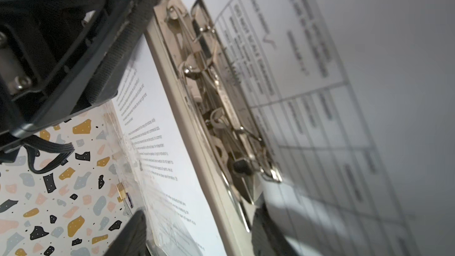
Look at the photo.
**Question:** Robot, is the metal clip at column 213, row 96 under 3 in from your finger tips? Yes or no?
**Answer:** yes

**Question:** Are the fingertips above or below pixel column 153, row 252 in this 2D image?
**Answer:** above

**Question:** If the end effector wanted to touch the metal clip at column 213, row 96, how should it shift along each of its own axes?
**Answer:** 0.3 in right, then 1.8 in up, then 0.9 in forward

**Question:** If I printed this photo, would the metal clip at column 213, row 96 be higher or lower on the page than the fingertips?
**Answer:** higher

